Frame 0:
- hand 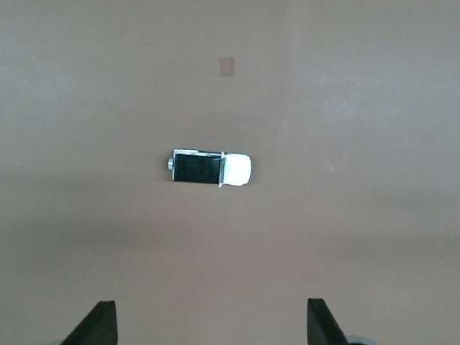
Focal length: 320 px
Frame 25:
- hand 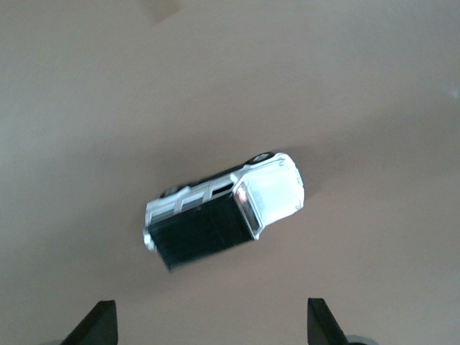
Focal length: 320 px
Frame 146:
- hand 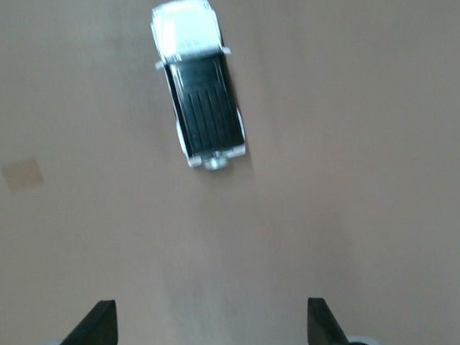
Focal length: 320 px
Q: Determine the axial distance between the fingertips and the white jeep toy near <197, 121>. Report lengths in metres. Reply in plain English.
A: Along the tool axis, the white jeep toy near <197, 121> sits beyond the tool tip by 0.095 meters.
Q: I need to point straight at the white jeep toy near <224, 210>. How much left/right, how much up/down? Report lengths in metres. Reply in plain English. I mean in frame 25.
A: To face the white jeep toy near <224, 210> head-on, the hand should translate 0.003 meters right and 0.036 meters up.
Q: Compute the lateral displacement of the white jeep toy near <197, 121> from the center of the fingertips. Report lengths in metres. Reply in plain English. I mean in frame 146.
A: Seen from the wrist camera, the white jeep toy near <197, 121> is offset from the fingertips by 0.018 meters left.
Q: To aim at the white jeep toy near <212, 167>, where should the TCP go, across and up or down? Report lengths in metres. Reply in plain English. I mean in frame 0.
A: The planar move that aligns the end effector with the white jeep toy near <212, 167> is 0.023 meters left and 0.057 meters up.
